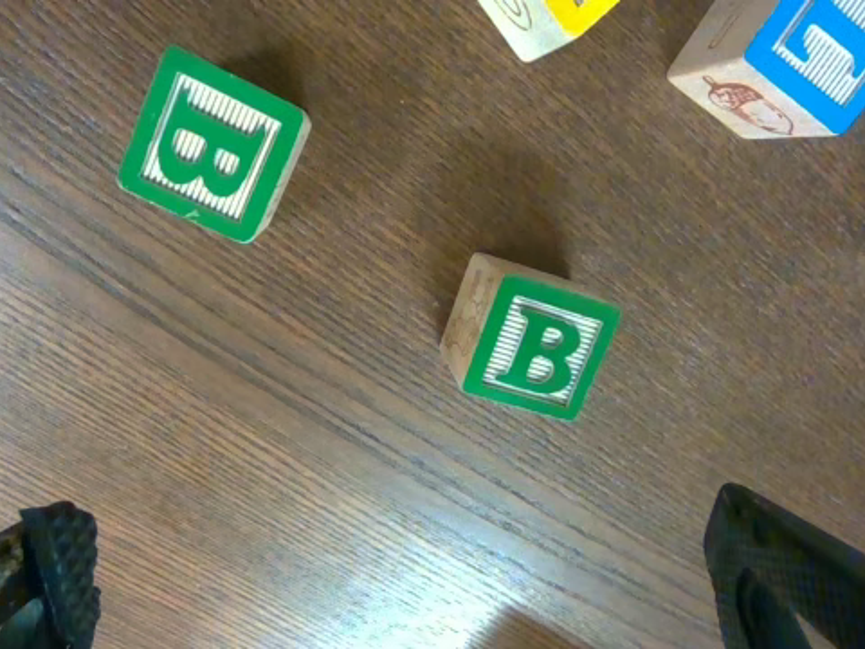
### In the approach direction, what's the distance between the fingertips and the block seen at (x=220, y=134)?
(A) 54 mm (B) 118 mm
(A)

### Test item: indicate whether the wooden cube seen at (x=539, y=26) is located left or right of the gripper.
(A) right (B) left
(A)

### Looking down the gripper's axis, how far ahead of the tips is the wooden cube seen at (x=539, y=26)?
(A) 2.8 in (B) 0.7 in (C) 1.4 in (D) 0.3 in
(A)

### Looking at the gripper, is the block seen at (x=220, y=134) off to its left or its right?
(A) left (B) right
(A)

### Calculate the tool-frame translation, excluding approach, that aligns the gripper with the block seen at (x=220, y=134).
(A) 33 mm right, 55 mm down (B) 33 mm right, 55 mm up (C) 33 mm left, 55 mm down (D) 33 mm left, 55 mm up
(D)

